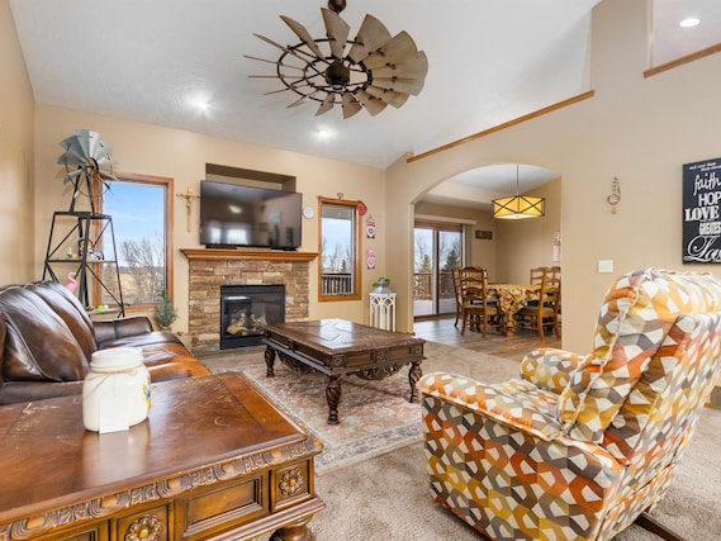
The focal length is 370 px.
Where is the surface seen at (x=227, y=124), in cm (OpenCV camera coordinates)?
(-168, -184, 474)

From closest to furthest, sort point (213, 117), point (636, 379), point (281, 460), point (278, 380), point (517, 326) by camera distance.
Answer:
point (281, 460), point (636, 379), point (278, 380), point (213, 117), point (517, 326)

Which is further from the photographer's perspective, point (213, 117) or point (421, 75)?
point (213, 117)

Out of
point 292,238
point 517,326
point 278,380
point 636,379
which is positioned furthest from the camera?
point 517,326

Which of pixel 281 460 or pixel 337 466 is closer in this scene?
pixel 281 460

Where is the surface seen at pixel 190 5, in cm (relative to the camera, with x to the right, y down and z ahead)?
(-141, -221, 314)

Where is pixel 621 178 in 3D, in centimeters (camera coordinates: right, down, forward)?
(236, -83, 332)

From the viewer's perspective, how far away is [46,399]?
113 centimetres

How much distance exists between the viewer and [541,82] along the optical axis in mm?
4242

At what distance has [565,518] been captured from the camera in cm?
114

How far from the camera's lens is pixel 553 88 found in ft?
14.1

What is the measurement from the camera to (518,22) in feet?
11.5

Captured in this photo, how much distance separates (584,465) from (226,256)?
178 inches

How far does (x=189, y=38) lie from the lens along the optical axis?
3461 millimetres

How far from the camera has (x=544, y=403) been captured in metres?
1.58

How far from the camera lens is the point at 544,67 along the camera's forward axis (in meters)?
4.04

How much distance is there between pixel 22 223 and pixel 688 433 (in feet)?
15.6

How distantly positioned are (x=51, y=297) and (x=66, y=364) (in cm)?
87

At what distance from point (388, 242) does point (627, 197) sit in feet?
11.6

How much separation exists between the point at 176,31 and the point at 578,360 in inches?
160

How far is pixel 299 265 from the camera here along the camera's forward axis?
5495mm

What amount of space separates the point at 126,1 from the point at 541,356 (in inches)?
159

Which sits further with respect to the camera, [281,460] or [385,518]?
[385,518]
